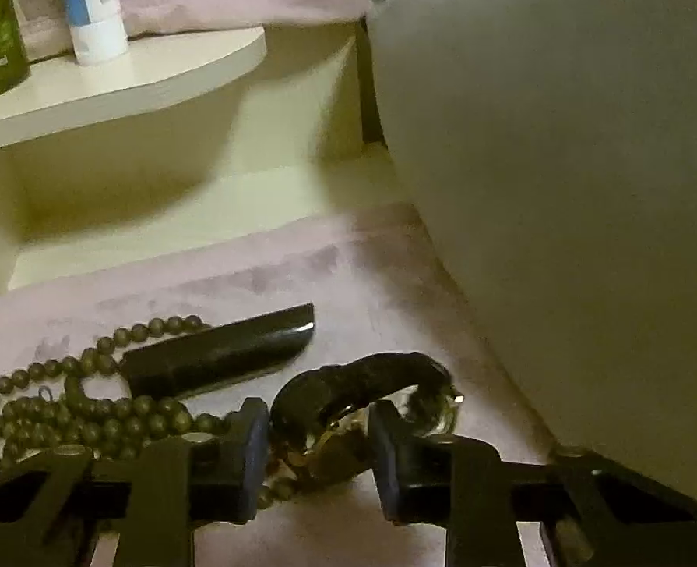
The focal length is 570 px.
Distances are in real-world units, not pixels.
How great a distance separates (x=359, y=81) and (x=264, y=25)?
0.077 meters

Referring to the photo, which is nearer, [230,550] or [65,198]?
[230,550]

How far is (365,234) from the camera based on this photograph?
0.929 ft

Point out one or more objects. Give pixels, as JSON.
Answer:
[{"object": "black-and-gold watch", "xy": [367, 398]}, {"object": "bead necklace", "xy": [71, 413]}]

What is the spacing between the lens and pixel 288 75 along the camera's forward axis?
32.2 cm

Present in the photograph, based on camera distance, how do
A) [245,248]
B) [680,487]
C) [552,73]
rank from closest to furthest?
[680,487] → [552,73] → [245,248]

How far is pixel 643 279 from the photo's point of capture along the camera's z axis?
0.464 ft

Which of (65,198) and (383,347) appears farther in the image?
(65,198)

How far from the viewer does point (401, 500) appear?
0.292ft

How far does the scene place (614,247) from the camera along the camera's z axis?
0.148 metres

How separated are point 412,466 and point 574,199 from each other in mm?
103

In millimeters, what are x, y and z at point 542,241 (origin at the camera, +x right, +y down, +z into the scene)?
(61, -13, 177)

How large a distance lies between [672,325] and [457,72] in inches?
4.80

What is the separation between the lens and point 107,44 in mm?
246

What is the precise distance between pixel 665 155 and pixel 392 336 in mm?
131

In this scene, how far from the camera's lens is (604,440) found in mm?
161

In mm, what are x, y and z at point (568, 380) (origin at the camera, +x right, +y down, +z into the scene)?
(69, 30, 174)

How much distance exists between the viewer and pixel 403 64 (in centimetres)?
25.1
